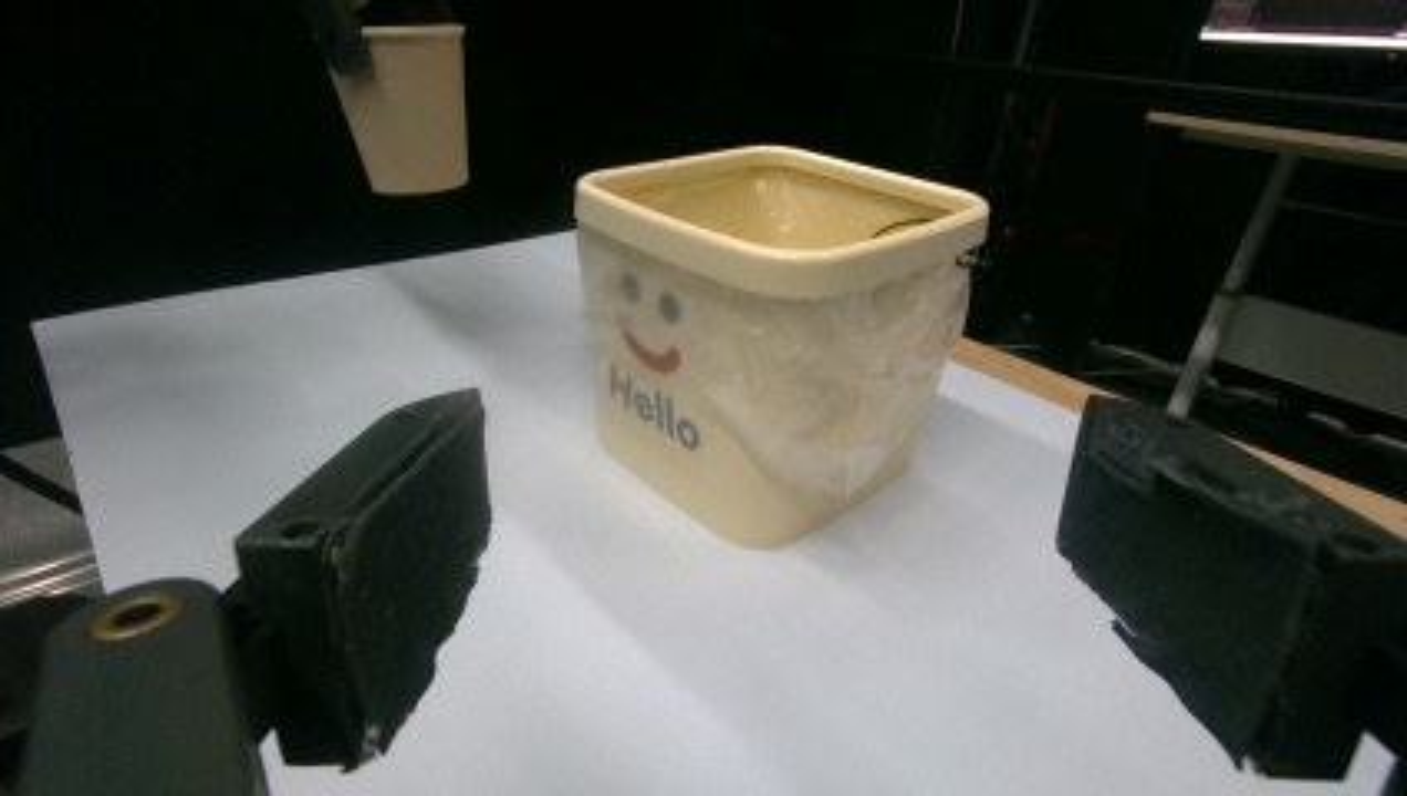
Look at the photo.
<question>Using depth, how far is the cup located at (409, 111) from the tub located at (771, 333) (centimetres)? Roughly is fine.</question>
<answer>23 centimetres</answer>
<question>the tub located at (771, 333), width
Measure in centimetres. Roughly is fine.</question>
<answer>18 centimetres</answer>
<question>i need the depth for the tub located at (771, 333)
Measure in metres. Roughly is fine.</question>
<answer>0.28 metres</answer>
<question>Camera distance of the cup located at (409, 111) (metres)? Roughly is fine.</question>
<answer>0.37 metres</answer>
